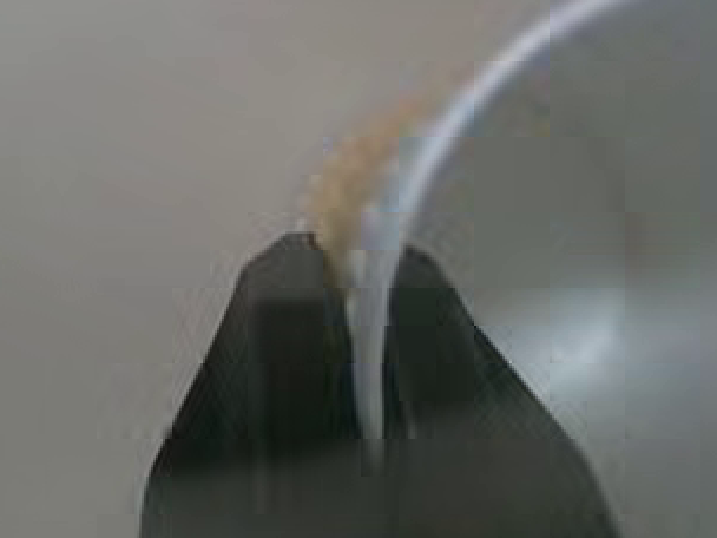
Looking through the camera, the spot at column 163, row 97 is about fourteen centimetres away.
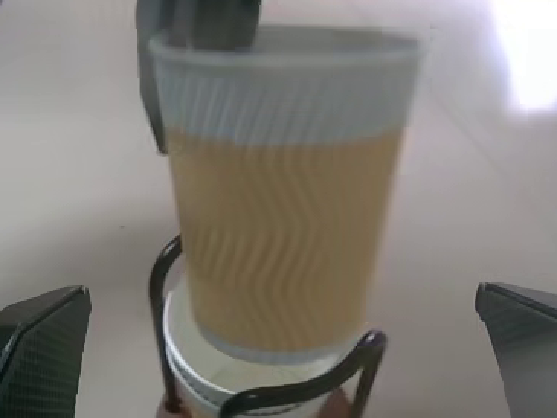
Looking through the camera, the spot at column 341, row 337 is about eighteen centimetres away.
